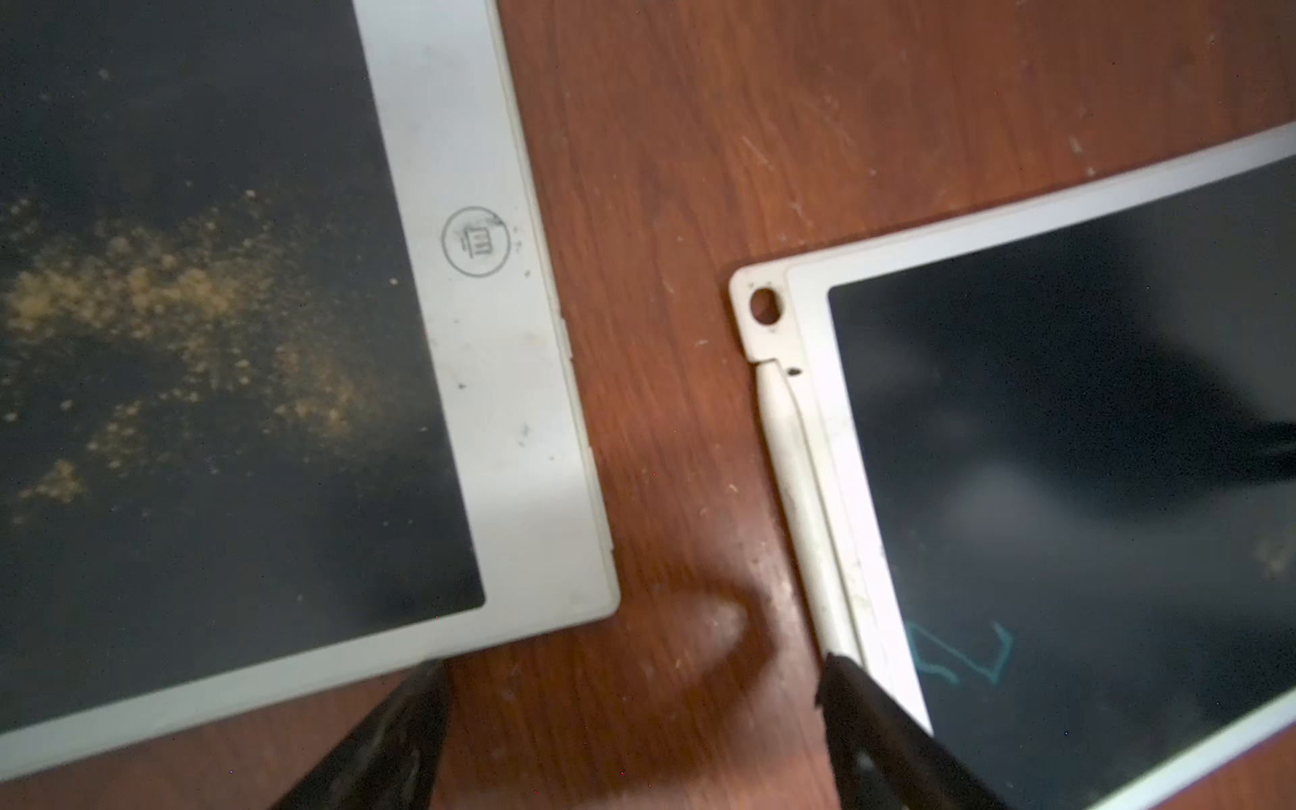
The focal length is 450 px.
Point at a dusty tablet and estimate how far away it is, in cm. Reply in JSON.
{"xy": [210, 525], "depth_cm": 8.8}
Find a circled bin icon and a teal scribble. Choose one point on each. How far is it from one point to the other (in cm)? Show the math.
Circled bin icon: pixel (476, 240), depth ≈ 9.4 cm
Teal scribble: pixel (960, 652), depth ≈ 11.0 cm
Difference across the image ≈ 14.2 cm
Depth difference = 11.0 - 9.4 = 1.6 cm
Total distance = sqrt(difference across the image^2 + depth difference^2) = sqrt(14.2^2 + 1.6^2) = 14.3 cm
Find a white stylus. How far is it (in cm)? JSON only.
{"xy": [807, 491], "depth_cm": 10.3}
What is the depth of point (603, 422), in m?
0.099
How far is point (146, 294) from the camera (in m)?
0.086
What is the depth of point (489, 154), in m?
0.094
